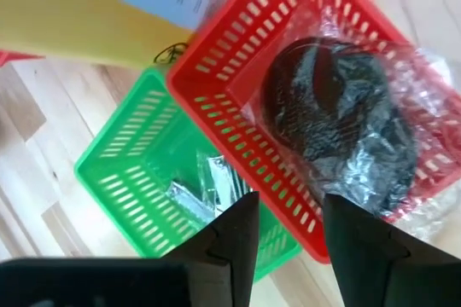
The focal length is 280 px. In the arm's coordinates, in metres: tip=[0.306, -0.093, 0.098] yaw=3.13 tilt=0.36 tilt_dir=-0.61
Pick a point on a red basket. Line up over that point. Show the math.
Red basket: at (216, 76)
Going straight down, the gripper lands at: (313, 168)
Gap right in the picture ~ -0.075 m
Gap up in the picture ~ 0.059 m
Picture right, in the arm's axes = (cos(yaw), sin(yaw)) = (cos(3.13), sin(3.13)) = (-1.000, 0.012)
Picture up, in the arm's axes = (-sin(yaw), cos(yaw)) = (-0.012, -1.000)
Move = gap right * picture right + gap up * picture up = -0.075 * (-1.000, 0.012) + 0.059 * (-0.012, -1.000) = (0.074, -0.060) m
Target = tip + move = (0.306, -0.093) + (0.074, -0.060) = (0.380, -0.153) m
Length of the move = sqrt(0.074**2 + (-0.060)**2) = 0.095 m
Lined up already (within 0.02 m)? 0.095 >= 0.02, so no
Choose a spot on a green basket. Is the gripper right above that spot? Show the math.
Green basket: at (140, 153)
Going straight down, the gripper lands at: (313, 168)
Gap right in the picture ~ -0.160 m
Gap up in the picture ~ -0.005 m (measured in the arm's xy plane; from this camera angle, the point appears above the landing spot)
Picture right, in the arm's axes = (cos(yaw), sin(yaw)) = (cos(3.13), sin(3.13)) = (-1.000, 0.012)
Picture up, in the arm's axes = (-sin(yaw), cos(yaw)) = (-0.012, -1.000)
Move = gap right * picture right + gap up * picture up = -0.160 * (-1.000, 0.012) + (-0.005) * (-0.012, -1.000) = (0.160, 0.003) m
Target = tip + move = (0.306, -0.093) + (0.160, 0.003) = (0.466, -0.090) m
Length of the move = sqrt(0.160**2 + 0.003**2) = 0.160 m
Lined up (within 0.02 m)? 0.160 >= 0.02, so no
